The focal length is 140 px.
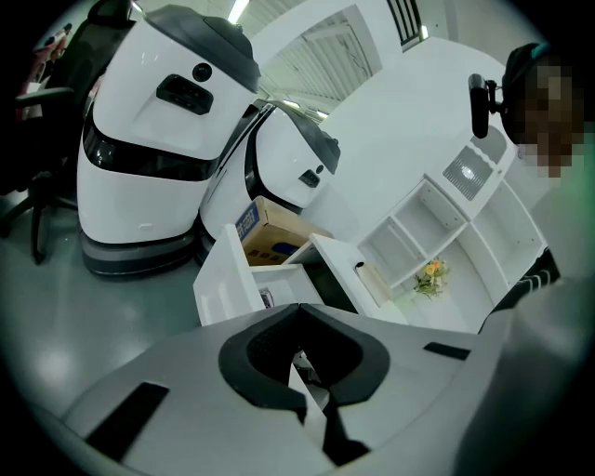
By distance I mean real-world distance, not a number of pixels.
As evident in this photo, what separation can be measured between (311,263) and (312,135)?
0.600 m

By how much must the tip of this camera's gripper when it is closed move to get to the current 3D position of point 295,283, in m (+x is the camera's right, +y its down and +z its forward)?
(-0.019, 0.111, 0.374)

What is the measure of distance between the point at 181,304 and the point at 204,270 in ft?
2.183

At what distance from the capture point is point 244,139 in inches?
25.10

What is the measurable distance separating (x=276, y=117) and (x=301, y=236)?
23.46 inches

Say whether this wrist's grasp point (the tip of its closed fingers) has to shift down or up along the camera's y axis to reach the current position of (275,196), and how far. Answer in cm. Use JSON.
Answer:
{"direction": "up", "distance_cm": 26.7}

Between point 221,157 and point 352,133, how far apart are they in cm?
107.8

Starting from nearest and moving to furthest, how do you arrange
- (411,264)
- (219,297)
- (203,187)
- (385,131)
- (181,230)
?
(219,297), (203,187), (181,230), (411,264), (385,131)

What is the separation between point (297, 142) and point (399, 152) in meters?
0.782

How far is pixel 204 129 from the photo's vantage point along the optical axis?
34.2 centimetres

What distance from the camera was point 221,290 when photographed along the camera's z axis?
0.196m

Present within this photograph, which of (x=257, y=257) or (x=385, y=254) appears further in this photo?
(x=385, y=254)

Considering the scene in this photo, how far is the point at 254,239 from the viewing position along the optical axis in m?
0.491

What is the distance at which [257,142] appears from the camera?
23.91 inches

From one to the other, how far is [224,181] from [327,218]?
2.512ft

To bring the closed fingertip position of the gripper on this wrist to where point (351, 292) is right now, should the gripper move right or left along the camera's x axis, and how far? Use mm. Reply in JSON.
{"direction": "right", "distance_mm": 125}

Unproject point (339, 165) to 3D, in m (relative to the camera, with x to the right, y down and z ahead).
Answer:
(0.348, -0.604, 1.075)

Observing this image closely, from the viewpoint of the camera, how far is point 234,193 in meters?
0.665

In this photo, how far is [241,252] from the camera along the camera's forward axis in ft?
0.612

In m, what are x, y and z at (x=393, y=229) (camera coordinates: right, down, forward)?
(0.601, -0.049, 0.783)

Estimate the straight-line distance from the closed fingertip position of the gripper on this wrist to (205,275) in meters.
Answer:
0.228

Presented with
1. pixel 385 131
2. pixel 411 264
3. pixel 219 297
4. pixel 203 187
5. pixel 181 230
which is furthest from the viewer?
pixel 385 131

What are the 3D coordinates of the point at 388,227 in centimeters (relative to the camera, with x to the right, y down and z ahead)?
(56.5, -6.1, 79.4)

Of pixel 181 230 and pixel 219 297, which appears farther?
pixel 181 230

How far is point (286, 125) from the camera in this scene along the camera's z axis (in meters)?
0.548

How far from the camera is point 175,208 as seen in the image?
19.31 inches

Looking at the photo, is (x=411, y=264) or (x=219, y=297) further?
(x=411, y=264)
